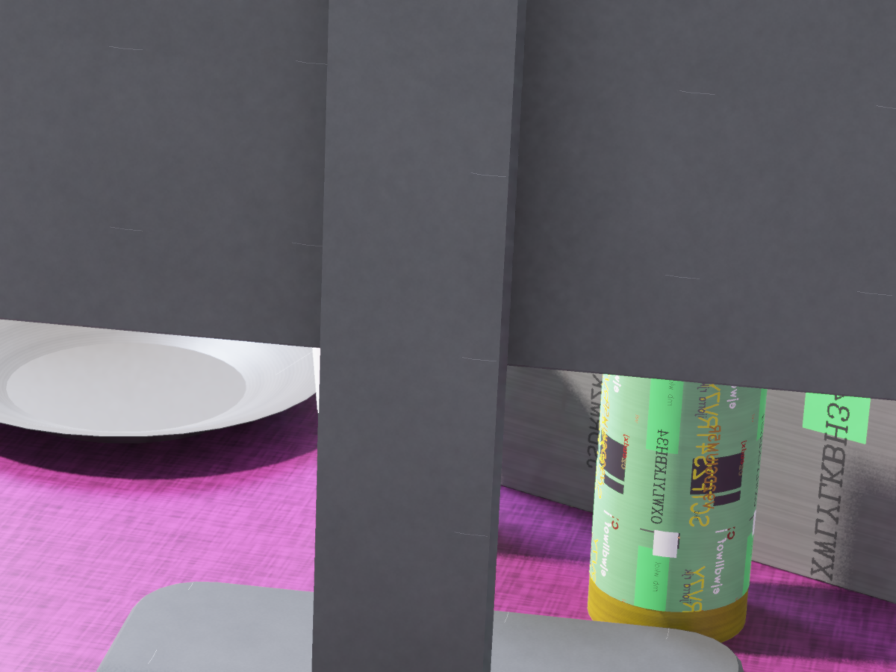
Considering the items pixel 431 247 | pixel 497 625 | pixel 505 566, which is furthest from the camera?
pixel 505 566

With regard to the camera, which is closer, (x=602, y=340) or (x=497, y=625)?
(x=602, y=340)

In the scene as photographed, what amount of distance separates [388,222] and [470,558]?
0.112 m

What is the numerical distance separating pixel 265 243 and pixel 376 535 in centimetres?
9.8

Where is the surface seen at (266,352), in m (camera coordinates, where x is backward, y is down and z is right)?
(-1.161, 0.008, -0.082)

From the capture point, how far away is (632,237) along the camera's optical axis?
0.782m

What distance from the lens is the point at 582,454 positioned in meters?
1.031

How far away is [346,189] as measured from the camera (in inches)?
30.00

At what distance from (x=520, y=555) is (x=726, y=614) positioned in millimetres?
99

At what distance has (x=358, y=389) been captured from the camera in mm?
784

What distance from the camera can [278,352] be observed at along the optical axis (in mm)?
1158

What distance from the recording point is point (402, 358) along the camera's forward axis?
77.8cm

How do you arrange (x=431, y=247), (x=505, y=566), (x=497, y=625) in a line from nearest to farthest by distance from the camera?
(x=431, y=247)
(x=497, y=625)
(x=505, y=566)

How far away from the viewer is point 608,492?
3.031 feet

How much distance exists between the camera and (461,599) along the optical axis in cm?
80.4

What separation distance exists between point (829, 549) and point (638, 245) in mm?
242

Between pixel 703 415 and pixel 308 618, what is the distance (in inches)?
6.26

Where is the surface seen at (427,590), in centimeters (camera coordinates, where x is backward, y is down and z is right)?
(-80.4, 8.0, -0.6)

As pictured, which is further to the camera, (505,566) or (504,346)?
(505,566)

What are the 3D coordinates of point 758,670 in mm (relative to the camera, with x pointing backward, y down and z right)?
(-916, 120, 111)

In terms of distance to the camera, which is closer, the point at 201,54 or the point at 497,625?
the point at 201,54

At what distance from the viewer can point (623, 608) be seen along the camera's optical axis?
931mm

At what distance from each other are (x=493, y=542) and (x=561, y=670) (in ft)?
0.328
